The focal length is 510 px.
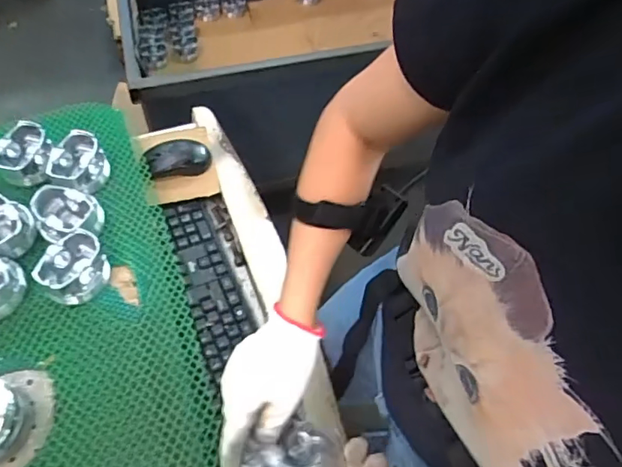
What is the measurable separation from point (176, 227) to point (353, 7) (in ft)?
3.937

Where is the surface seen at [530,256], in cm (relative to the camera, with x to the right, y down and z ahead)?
(10.5, 1.0, 25.9)

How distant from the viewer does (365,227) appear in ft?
1.605

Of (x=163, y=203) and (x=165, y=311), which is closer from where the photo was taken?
(x=165, y=311)

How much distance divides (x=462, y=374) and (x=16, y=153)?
66.3cm

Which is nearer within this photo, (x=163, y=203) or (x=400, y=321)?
(x=400, y=321)

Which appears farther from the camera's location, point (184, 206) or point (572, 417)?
point (184, 206)

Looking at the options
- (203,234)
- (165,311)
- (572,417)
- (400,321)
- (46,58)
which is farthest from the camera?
(46,58)

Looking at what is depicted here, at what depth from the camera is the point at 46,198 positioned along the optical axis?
0.650 meters

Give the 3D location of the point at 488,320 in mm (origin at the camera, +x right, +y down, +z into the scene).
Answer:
(90, 44, 276)

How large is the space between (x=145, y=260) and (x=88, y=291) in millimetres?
81

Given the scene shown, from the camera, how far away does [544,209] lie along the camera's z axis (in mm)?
253

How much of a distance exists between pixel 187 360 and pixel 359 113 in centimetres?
36.4

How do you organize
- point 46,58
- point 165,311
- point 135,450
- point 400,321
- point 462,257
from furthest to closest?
point 46,58 > point 165,311 > point 135,450 > point 400,321 > point 462,257

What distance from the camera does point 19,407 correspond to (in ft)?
1.802

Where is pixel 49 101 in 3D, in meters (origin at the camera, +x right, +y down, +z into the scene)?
(-0.952, -0.479, 1.745)

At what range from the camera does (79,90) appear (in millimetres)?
1769

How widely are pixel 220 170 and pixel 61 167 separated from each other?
23.8 cm

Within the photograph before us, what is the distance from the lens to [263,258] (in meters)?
0.772

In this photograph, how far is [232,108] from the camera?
3.460 feet

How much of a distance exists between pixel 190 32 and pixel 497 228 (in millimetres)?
1469

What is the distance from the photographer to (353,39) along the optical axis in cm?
159.4

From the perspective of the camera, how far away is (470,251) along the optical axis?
0.278m
